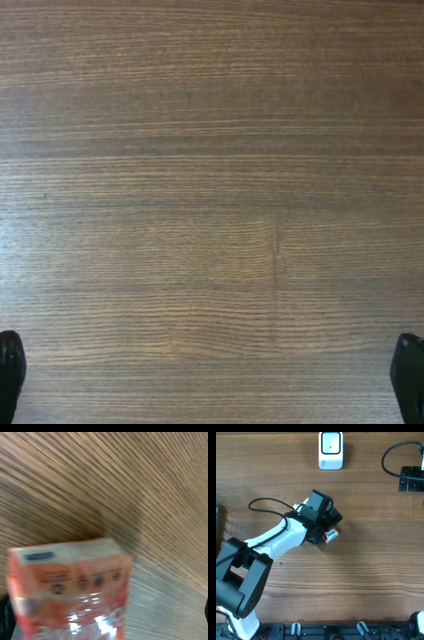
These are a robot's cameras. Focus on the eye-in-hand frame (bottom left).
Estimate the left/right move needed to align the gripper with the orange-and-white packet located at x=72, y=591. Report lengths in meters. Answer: Left 0.016 meters
